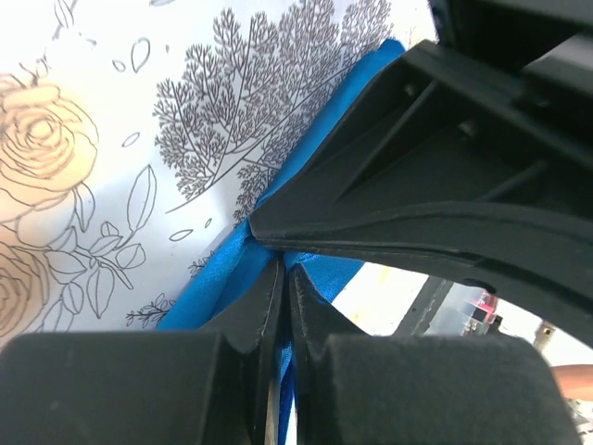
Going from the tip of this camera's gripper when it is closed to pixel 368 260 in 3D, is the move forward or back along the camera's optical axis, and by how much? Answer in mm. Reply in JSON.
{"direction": "back", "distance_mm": 30}

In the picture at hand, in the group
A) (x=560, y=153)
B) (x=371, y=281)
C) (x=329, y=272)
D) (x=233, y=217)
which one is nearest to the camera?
(x=560, y=153)

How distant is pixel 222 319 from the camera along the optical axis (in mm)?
85

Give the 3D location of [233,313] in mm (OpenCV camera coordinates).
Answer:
(-14, 22, 89)

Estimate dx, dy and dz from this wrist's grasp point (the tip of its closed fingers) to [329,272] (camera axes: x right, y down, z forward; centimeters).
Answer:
(2.0, 0.4, 2.0)

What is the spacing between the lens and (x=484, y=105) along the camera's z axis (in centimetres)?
8.5

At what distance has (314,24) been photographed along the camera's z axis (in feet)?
0.439

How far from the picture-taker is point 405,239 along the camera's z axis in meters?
0.098

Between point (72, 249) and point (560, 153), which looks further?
point (72, 249)

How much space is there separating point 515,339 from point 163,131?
0.329 feet

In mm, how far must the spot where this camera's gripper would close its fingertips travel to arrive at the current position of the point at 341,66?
89

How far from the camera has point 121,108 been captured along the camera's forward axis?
0.095m

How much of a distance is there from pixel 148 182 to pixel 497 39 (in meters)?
0.110

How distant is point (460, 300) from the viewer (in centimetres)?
62.3

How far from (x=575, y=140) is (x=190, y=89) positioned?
9.6 centimetres

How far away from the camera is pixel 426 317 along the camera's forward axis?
0.457 m

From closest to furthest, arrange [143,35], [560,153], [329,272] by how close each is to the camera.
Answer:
[560,153] → [143,35] → [329,272]

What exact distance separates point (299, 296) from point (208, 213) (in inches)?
1.91

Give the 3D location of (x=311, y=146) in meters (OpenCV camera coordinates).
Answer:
(0.009, -0.033, 0.149)

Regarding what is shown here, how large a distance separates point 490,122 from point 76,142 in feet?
0.334

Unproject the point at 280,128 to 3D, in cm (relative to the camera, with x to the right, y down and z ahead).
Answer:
(-0.3, -3.8, 14.1)

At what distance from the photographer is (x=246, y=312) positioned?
90mm

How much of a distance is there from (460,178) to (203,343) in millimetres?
86

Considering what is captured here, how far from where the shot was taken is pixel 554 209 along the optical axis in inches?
3.14

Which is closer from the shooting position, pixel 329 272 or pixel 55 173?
pixel 55 173

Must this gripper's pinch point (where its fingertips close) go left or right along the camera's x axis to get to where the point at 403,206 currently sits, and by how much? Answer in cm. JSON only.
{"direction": "right", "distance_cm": 3.0}

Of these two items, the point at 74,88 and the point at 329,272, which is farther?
the point at 329,272
